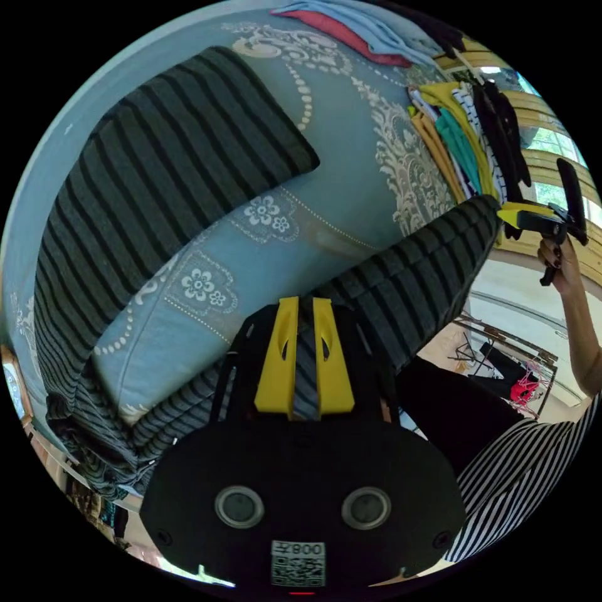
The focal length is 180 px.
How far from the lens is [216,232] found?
0.183m

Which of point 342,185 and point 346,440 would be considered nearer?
point 346,440

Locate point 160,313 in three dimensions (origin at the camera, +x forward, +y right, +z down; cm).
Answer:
(18.2, -18.4, 0.9)

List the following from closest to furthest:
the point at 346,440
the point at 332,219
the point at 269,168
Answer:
the point at 346,440
the point at 269,168
the point at 332,219

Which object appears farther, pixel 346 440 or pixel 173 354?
pixel 173 354

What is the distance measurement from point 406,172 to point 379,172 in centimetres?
8.2

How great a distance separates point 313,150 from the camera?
0.159m

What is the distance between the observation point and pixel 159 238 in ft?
0.465

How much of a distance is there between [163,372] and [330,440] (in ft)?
0.890

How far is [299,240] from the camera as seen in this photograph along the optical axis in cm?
22.2

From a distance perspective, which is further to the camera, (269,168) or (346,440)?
(269,168)

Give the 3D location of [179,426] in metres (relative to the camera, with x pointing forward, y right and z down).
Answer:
(0.215, -0.217, 0.207)

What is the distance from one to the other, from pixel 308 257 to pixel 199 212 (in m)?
0.146

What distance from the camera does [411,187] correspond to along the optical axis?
0.259m

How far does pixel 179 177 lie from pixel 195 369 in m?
0.247

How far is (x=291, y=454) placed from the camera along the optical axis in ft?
0.140

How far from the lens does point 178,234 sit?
15.2 cm

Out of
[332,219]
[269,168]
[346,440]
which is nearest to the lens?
[346,440]

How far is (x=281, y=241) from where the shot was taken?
21.4 cm

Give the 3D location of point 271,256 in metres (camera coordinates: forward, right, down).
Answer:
(0.215, -0.041, -0.063)

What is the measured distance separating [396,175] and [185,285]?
0.379m

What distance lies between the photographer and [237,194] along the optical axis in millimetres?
162

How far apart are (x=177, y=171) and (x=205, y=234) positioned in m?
0.083
